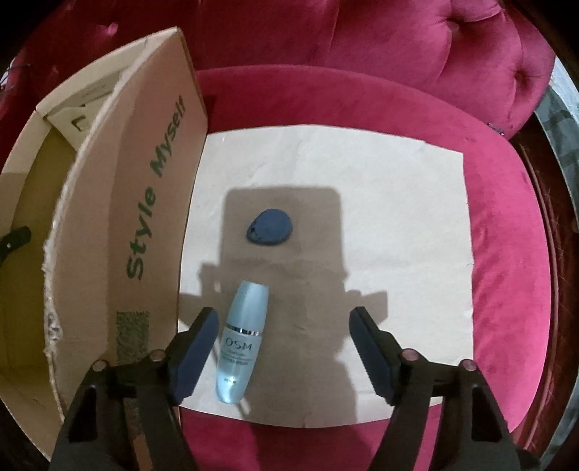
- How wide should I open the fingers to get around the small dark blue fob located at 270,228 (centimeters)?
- I'd put it at 3.3 cm.
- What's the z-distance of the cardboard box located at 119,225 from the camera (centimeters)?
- The cardboard box located at 119,225 sits about 8.3 cm away.
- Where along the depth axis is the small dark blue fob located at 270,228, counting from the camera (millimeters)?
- That's 163 mm.
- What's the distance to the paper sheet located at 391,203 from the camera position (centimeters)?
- Around 17.2 cm.
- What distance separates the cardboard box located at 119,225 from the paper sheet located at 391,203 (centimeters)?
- roughly 19.2 cm
